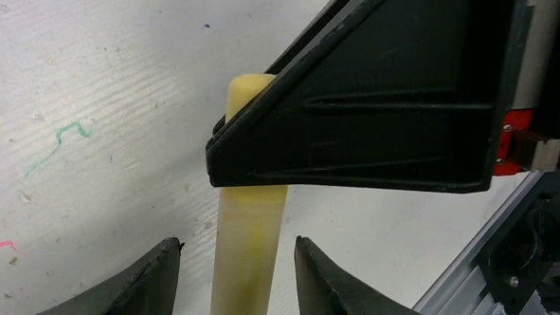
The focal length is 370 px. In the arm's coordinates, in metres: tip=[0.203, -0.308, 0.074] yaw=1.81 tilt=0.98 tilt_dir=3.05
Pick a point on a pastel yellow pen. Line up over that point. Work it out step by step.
Pastel yellow pen: pixel (249, 223)
Going straight down, the gripper lands at: (242, 244)
Error right in the picture ≈ -0.008 m
Error up in the picture ≈ 0.009 m
Picture right, in the arm's axes = (cos(yaw), sin(yaw)) = (cos(1.81), sin(1.81)) = (-0.237, 0.972)
Picture up, in the arm's axes = (-sin(yaw), cos(yaw)) = (-0.972, -0.237)
Move = error right × picture right + error up × picture up = -0.008 × (-0.237, 0.972) + 0.009 × (-0.972, -0.237) = (-0.007, -0.010) m
Target = tip + move = (0.203, -0.308) + (-0.007, -0.010) = (0.196, -0.318) m
Distance to move = √((-0.007)² + (-0.010)²) = 0.012 m
Lined up before the move (within 0.02 m)? 0.012 < 0.02, so yes
